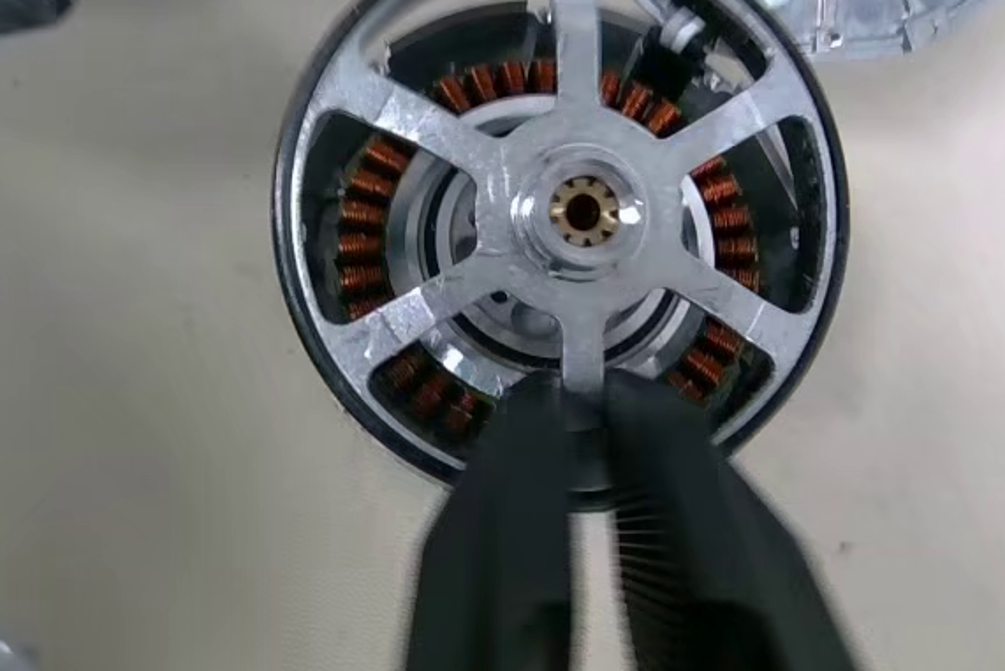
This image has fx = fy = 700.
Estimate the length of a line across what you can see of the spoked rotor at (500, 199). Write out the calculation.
Actual size ≈ 8.1 cm
Endpoints: (274, 224), (841, 163)
Apparent size = √((841 - 274)² + (224 - 163)²) = 570 px
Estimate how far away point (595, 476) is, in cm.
9.1
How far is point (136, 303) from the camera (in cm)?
13.3
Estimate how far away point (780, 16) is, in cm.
12.6
